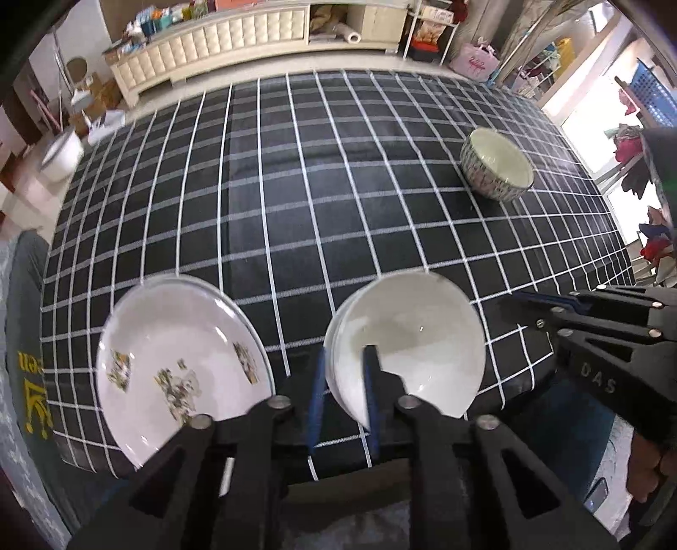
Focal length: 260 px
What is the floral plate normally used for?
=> It is normally used for serving or eating food.
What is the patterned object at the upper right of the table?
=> It is a small bowl with a patterned outside.
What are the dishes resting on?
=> A black cloth with white grid lines
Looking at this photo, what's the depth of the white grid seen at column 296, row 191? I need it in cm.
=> 26.6 centimetres
